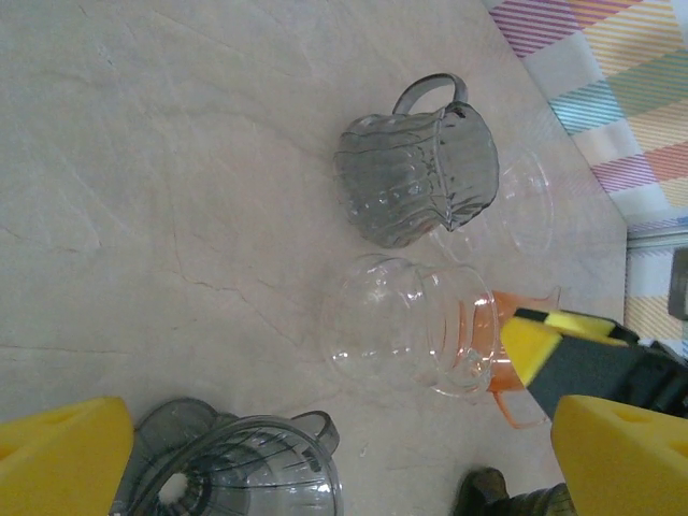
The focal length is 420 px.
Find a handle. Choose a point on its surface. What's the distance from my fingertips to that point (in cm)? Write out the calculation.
Where the fingertips would meet: at (341, 419), depth ≈ 9.3 cm
Handle: at (316, 421), depth ≈ 21.8 cm
Forward = object depth - fingertip depth = 21.8 - 9.3 = 12.5 cm
Right of the fingertips ≈ -1.2 cm
Down from the fingertips ≈ 4.9 cm
Straight-line distance = sqrt(forward^2 + right^2 + down^2) = sqrt(12.5^2 + (-1.2)^2 + 4.9^2) = 13.5 cm
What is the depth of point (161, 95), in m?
0.247
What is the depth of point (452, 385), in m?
0.405
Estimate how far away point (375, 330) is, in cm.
34.5
